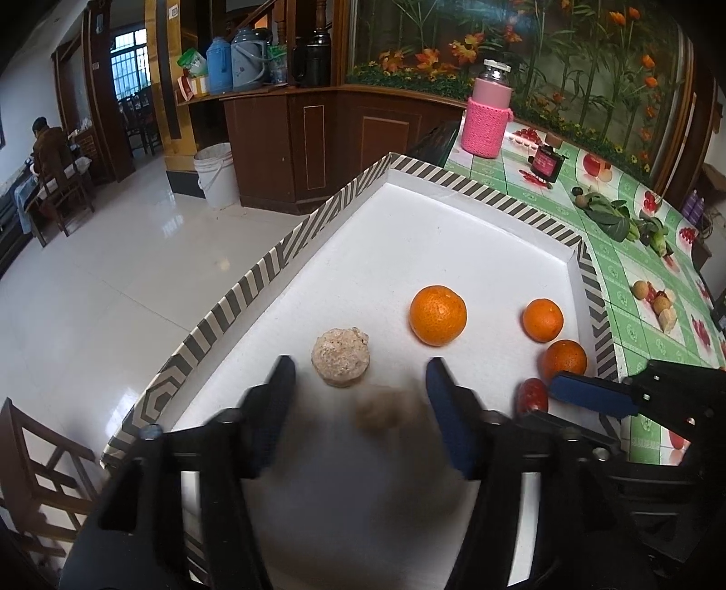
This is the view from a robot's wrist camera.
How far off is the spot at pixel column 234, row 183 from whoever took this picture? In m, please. 1.54
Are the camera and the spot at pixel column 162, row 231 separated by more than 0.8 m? Yep.
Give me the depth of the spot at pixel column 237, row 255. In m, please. 1.33
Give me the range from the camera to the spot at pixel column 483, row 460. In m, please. 0.06
